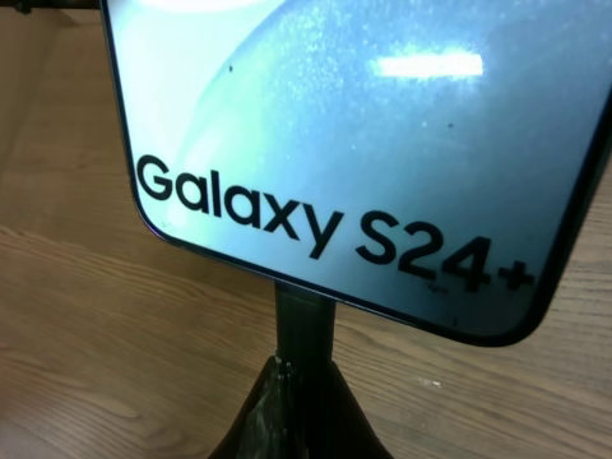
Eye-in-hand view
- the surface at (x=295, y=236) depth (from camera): 7 cm
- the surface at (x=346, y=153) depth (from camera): 6 cm
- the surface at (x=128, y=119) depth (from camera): 7 cm
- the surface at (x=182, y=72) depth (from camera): 6 cm
